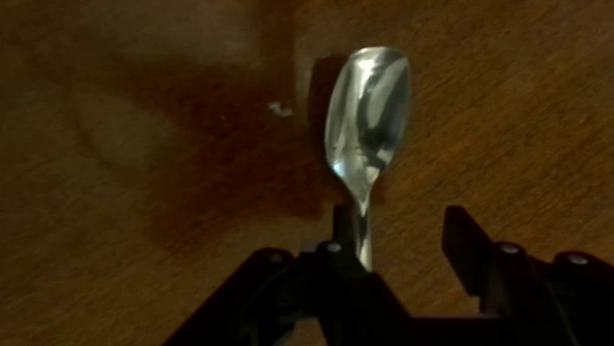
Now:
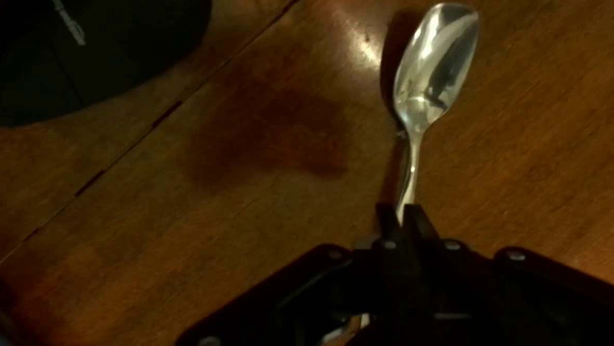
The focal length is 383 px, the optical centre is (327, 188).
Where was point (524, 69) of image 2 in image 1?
[434, 56]
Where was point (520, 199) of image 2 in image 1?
[422, 219]
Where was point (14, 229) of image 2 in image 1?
out of view
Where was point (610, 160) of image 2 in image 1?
[527, 190]
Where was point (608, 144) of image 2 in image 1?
[526, 169]
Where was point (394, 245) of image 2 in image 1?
on the gripper
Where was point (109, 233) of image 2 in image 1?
out of view
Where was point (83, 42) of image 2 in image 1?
out of view
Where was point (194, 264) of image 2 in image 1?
out of view
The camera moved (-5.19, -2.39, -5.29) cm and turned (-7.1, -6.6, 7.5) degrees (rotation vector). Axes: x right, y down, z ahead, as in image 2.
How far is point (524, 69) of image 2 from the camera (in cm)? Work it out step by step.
Match in image 1: (434, 56)
Lens distortion: small
Without the rotation = (434, 56) rotated by (7.1, 6.6, -7.5) degrees = (467, -24)
Parallax in y = -24 - 69 = -93 px
Pixels from centre = -24 - 188 = -212 px
Depth = (focal length * move down - pixels from centre * move ahead) / parallax = (383 * (-2.39) - (-212) * (-5.29)) / (-93) = (-915.37 - 1121.48) / (-93) = -2036.85 / (-93) = 21.9 cm
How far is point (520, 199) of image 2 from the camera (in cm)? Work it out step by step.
Match in image 1: (422, 219)
Lens distortion: small
Without the rotation = (422, 219) rotated by (7.1, 6.6, -7.5) degrees = (471, 156)
Parallax in x = 471 - 520 = -49 px
Pixels from centre = 471 - 327 = 144 px
Depth = (focal length * move right - pixels from centre * move ahead) / parallax = (383 * (-5.19) - 144 * (-5.29)) / (-49) = (-1987.77 - (-761.76)) / (-49) = -1226.01 / (-49) = 25.0 cm
